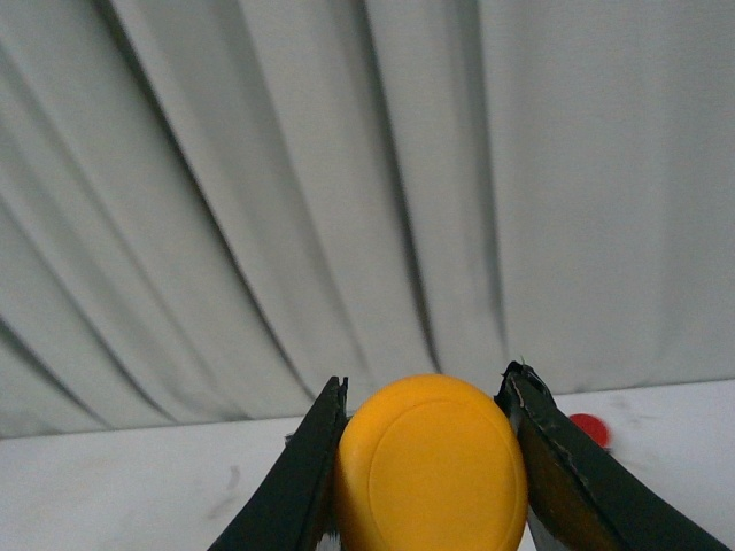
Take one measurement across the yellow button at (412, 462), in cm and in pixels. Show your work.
Physical size ≈ 3.2 cm
Endpoints: (337, 462), (521, 462)
Size in the image = 521 - 337 = 184 px
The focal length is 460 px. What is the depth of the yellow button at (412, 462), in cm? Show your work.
Depth = focal length × physical size / size in the image = 460 × 3.2 / 184 = 8.0 cm
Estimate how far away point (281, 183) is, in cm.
38.9
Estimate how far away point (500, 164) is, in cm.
34.0
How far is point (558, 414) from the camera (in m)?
0.081
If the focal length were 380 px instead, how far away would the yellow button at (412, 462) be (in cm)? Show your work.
Depth = focal length × physical size / size in the image = 380 × 3.2 / 184 = 6.6 cm
